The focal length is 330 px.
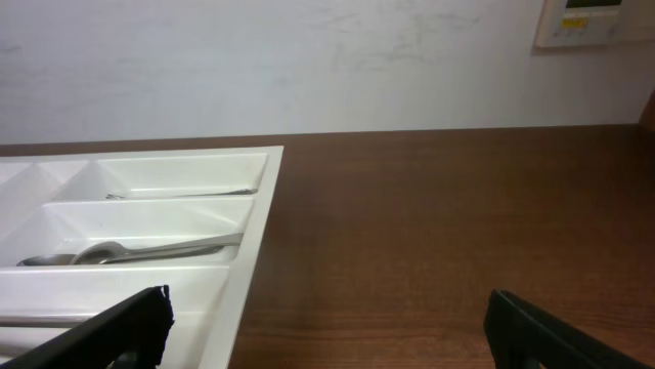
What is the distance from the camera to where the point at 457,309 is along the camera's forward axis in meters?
0.293

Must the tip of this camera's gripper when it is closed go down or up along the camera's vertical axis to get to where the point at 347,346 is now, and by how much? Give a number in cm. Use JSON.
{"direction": "down", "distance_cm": 9.9}

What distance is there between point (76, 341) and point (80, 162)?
49.0 centimetres

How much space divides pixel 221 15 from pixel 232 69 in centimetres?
8.3

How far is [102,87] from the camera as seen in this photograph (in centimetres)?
58.6

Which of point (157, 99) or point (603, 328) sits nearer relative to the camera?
point (603, 328)

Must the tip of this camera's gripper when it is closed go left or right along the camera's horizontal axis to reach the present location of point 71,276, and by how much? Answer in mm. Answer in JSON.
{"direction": "left", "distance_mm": 221}

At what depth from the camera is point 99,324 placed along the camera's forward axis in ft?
0.227

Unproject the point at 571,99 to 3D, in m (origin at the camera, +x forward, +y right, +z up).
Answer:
(0.578, 0.434, 0.146)

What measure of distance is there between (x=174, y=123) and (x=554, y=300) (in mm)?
624

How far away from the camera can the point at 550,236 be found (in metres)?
0.363

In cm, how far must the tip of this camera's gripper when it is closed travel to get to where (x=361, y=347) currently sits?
20.2

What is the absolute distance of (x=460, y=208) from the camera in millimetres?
414

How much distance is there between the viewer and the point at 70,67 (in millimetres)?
569

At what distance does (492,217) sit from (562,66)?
1.127 ft

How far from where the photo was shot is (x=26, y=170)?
1.492ft

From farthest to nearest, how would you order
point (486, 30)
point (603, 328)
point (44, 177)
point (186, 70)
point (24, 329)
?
point (186, 70) → point (486, 30) → point (44, 177) → point (24, 329) → point (603, 328)

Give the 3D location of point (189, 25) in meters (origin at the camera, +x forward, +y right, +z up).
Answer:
(0.531, -0.217, 0.254)

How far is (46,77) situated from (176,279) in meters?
0.534

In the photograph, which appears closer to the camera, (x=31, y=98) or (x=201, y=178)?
(x=201, y=178)

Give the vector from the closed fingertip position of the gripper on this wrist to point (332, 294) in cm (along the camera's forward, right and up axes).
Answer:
(22.2, 0.7, -7.1)

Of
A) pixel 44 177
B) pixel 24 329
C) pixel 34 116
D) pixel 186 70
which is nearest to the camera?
pixel 24 329

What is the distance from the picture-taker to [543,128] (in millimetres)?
597

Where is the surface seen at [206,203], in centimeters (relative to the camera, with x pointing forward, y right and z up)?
(37.7, -13.5, -2.3)

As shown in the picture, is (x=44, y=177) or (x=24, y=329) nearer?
(x=24, y=329)

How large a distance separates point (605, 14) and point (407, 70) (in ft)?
0.977

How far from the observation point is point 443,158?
20.66 inches
